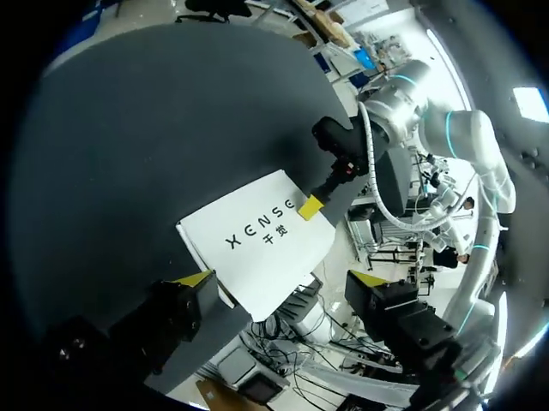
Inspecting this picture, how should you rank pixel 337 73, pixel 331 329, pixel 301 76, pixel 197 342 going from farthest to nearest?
1. pixel 337 73
2. pixel 331 329
3. pixel 301 76
4. pixel 197 342

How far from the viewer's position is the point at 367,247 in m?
1.763

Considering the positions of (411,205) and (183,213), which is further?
(411,205)

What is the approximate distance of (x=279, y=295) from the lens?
0.679 feet

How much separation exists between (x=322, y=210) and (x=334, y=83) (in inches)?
82.72

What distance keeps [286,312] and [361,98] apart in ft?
12.317

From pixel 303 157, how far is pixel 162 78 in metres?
0.362

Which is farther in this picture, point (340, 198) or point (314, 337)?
point (314, 337)

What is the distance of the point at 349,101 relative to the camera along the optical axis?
253.1 cm

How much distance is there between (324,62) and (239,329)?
2.520 m

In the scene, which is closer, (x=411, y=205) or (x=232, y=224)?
(x=232, y=224)

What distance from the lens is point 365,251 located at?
181.9 centimetres

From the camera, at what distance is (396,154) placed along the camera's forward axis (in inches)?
45.06

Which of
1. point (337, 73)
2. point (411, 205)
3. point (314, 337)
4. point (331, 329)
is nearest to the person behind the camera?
point (314, 337)

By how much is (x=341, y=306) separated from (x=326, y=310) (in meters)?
0.300

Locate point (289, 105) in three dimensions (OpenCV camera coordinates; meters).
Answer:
(0.019, -0.274, 0.409)

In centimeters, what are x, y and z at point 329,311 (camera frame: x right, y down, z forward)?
(48.7, 102.5, 161.1)

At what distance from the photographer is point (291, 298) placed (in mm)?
1161

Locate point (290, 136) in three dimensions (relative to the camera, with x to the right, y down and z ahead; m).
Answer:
(0.019, -0.176, 0.399)

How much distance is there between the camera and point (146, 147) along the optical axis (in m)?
0.203

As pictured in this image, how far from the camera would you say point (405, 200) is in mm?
1130

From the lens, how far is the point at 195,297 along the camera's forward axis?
0.240 ft

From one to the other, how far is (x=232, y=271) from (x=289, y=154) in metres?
0.286
